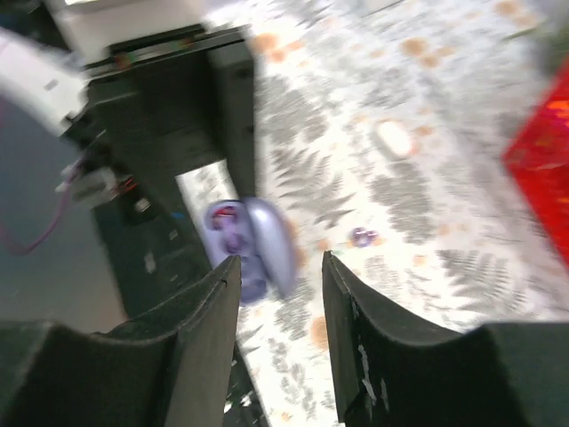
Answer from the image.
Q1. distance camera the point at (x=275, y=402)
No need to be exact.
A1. Somewhere near 43 centimeters.

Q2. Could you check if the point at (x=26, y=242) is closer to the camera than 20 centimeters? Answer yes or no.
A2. no

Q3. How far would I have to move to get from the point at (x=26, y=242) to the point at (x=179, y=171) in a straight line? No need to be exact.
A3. 42 centimeters

